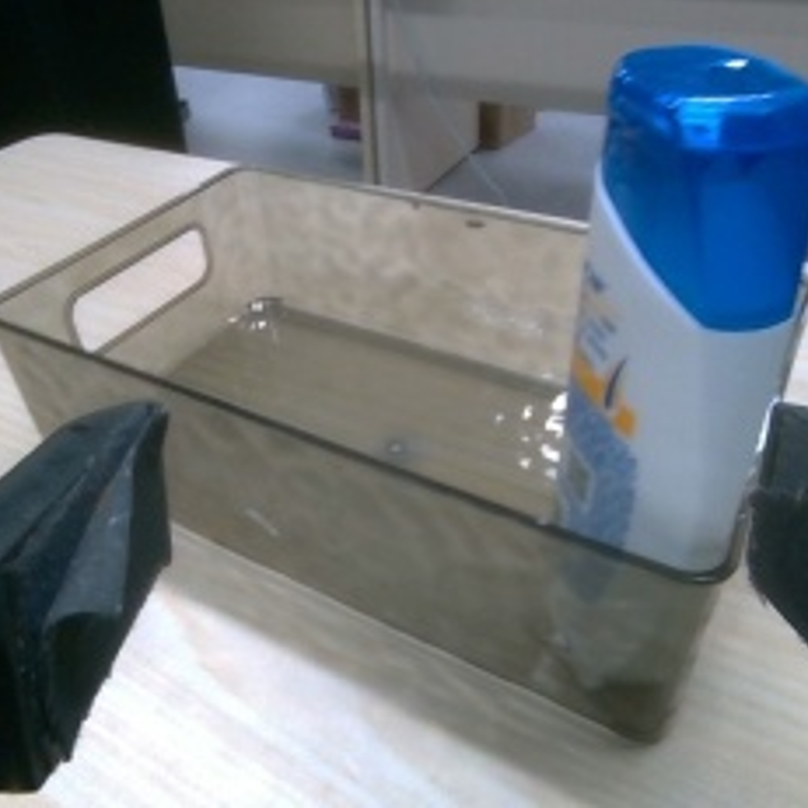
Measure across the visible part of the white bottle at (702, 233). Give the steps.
True size ~ 10.8 cm
Endpoints: (656, 560), (728, 50)
Size in the image = sqrt((728 - 656)**2 + (560 - 50)**2) = 515 px
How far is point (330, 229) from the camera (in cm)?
36.7
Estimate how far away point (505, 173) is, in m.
1.974
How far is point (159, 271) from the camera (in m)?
0.446
